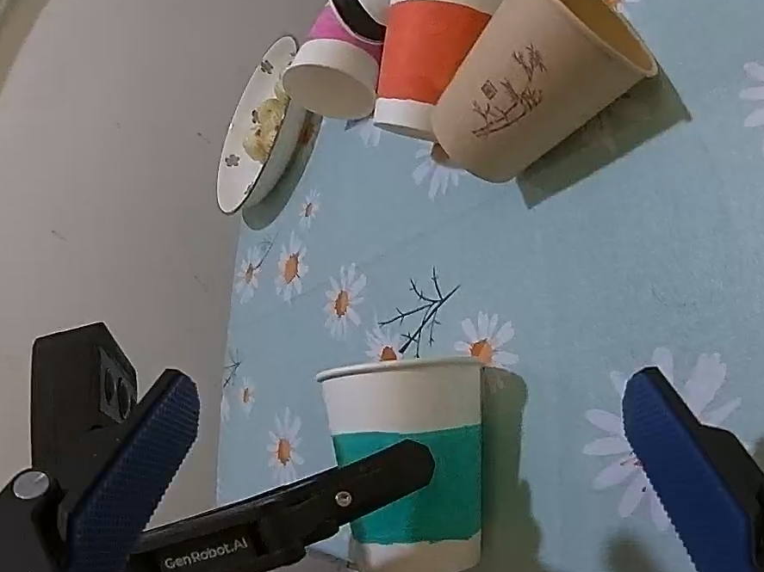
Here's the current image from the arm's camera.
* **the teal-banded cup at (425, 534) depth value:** 18.5 cm.
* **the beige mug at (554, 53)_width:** 5.6 cm.
